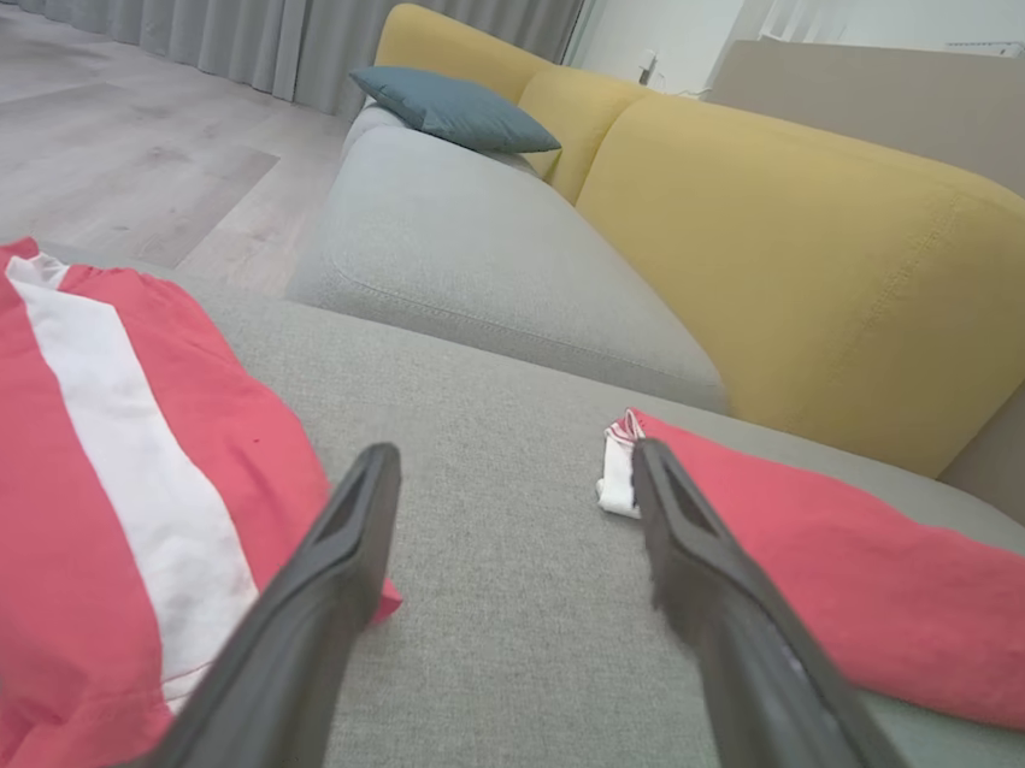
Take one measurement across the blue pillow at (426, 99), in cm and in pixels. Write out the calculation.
True size ≈ 64.9 cm
Opposite edges: (353, 72), (558, 147)
Size in pixels = √((558 − 353)² + (147 − 72)²) = 218 px
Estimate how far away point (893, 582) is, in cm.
31.7
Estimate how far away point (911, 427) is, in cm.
75.9
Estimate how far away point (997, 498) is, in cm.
77.8
